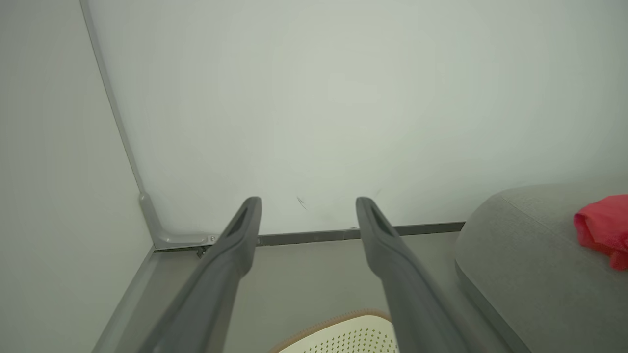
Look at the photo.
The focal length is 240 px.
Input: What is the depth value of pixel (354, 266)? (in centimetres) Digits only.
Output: 79.0
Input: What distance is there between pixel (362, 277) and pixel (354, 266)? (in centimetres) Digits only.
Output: 4.8
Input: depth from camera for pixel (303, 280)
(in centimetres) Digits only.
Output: 73.8
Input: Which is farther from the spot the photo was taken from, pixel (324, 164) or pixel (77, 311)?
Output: pixel (324, 164)
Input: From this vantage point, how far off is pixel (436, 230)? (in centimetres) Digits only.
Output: 94.2
